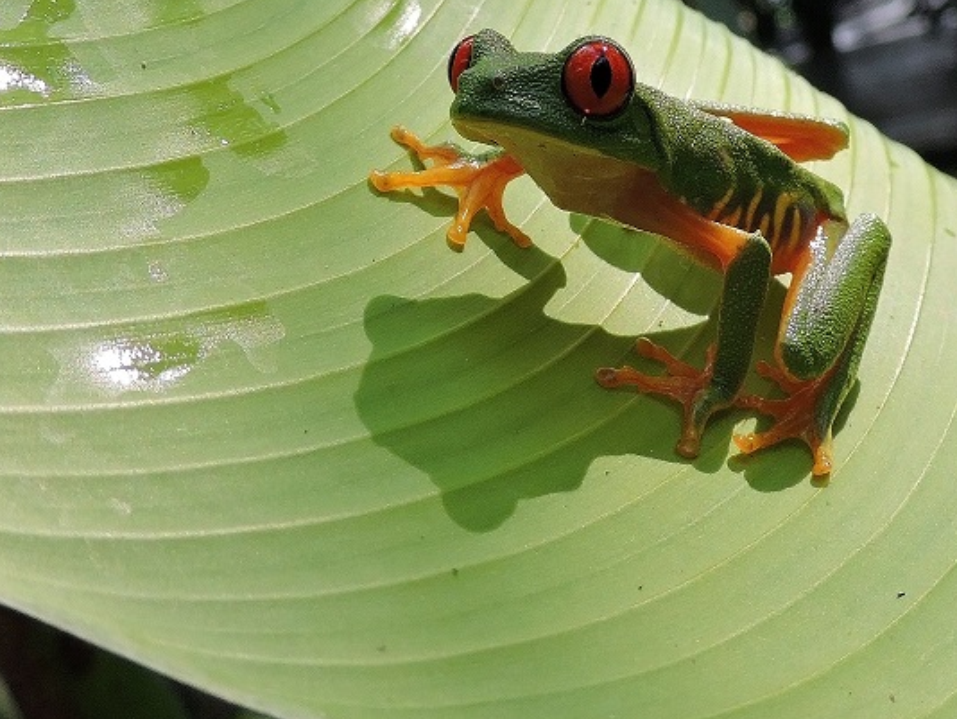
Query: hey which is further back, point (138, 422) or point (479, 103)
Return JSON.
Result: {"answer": "point (479, 103)"}
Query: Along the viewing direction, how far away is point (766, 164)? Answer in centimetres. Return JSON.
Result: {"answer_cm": 18.7}
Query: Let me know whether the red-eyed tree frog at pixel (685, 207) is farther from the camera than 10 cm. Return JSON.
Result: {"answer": true}
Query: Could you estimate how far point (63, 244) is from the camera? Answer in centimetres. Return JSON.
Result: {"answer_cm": 11.7}
